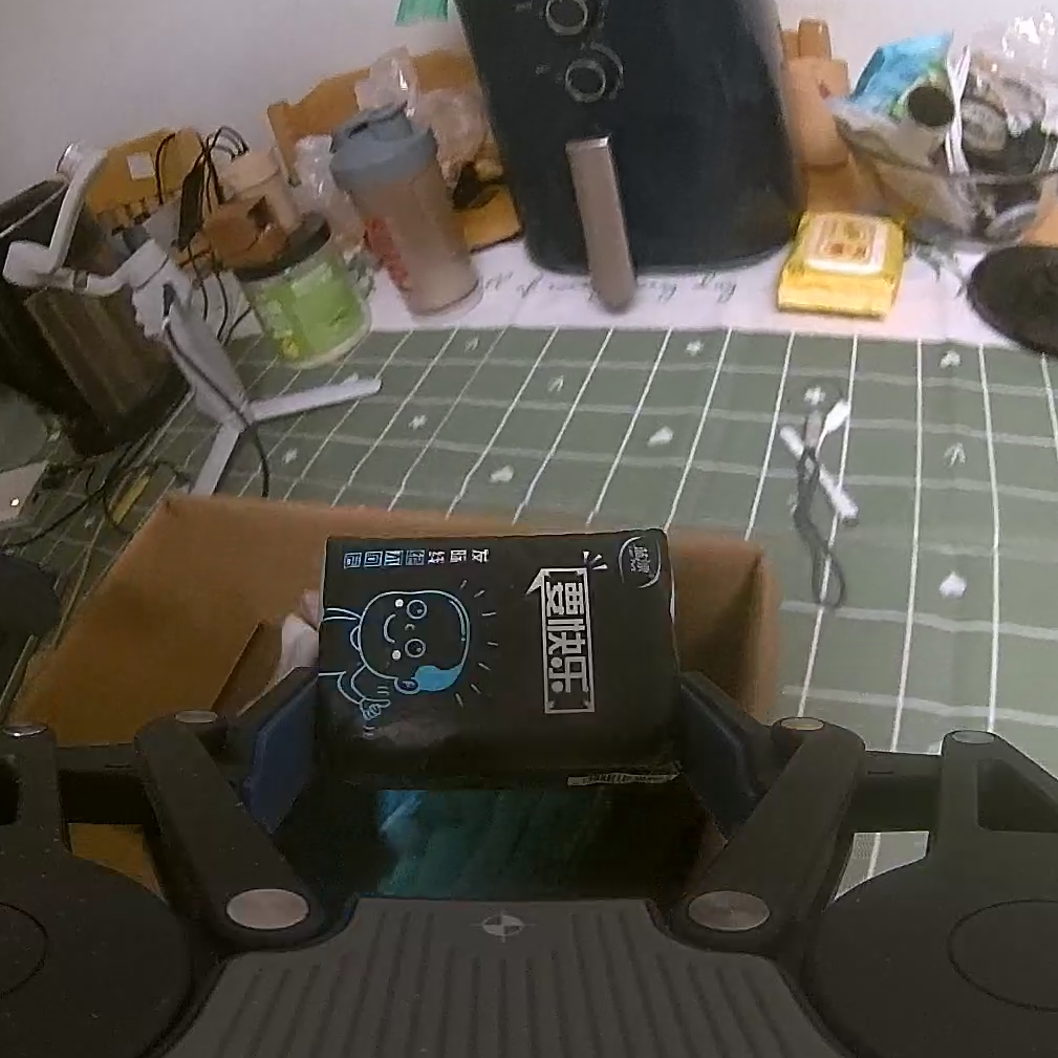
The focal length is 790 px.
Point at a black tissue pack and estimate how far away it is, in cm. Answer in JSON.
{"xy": [497, 640], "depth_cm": 13.5}
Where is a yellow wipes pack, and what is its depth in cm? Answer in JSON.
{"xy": [843, 262], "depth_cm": 53.1}
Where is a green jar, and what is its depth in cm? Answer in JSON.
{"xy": [308, 299], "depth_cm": 66.6}
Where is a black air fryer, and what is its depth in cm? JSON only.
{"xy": [649, 115], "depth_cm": 53.6}
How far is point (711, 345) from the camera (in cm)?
56.6
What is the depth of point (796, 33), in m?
0.70
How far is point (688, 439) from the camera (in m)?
0.50
